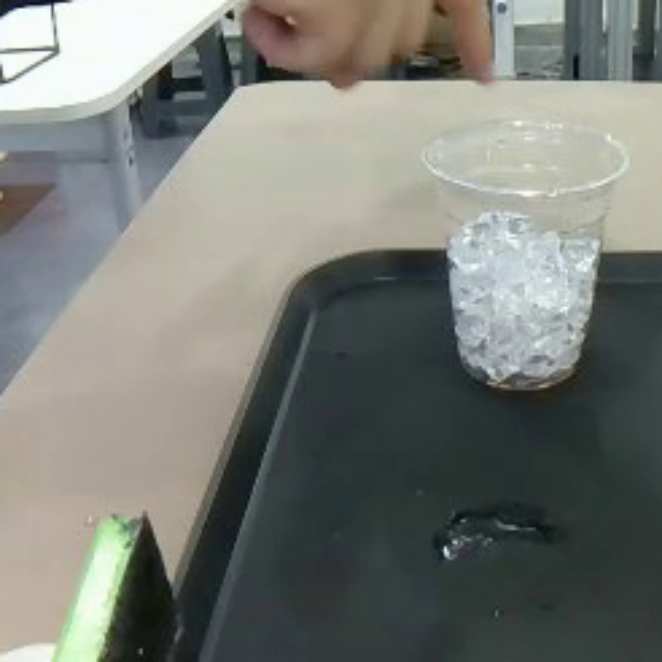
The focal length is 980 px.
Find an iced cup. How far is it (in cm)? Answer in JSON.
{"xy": [542, 248], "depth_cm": 39.9}
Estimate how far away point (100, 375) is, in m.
0.475
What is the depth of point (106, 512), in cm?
38.0
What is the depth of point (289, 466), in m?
0.404
